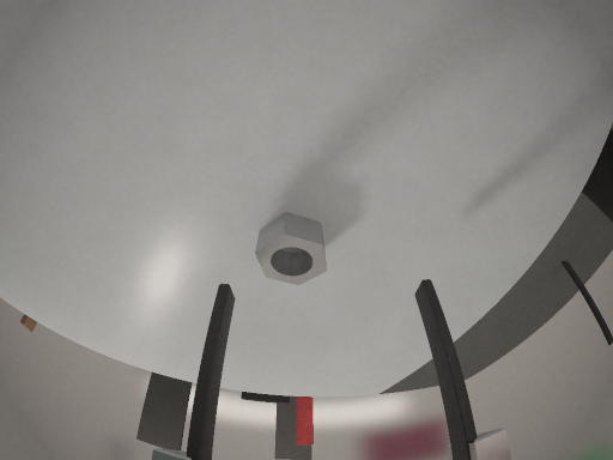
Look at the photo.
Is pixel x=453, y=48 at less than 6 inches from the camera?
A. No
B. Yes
B
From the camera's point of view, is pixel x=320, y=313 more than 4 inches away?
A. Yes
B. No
A
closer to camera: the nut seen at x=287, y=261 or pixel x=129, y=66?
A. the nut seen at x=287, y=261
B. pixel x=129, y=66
B
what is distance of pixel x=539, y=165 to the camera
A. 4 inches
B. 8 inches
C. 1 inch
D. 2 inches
A
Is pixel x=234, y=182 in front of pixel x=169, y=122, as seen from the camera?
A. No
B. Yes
A
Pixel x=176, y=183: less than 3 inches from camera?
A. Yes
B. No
B
